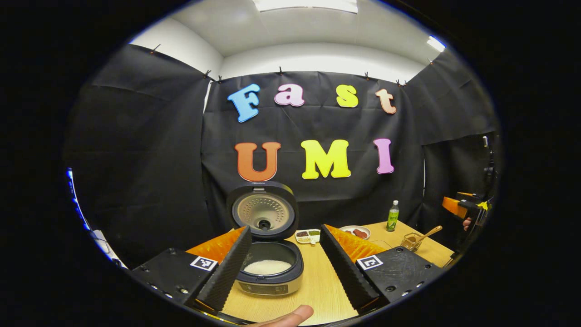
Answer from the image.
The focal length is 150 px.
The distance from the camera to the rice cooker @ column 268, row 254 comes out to 16 inches.
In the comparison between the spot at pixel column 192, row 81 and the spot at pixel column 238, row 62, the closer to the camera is the spot at pixel column 192, row 81.
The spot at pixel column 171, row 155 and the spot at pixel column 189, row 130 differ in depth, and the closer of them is the spot at pixel column 171, row 155.
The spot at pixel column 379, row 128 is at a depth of 35 inches.
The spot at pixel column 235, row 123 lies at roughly 37 inches from the camera.
